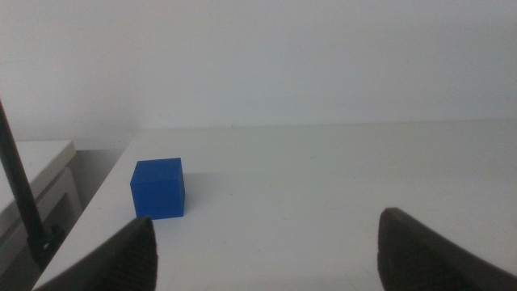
Q: Dragging the mouse pointer from the blue cube at column 158, row 188 to the thin dark rod at column 19, row 194 in this image, which way would it move, right or left?
A: left
Q: With x counting up from the image's left edge, would assigning the thin dark rod at column 19, row 194's x to the blue cube at column 158, row 188 by mistake give an x that is too large or too small?
A: too small
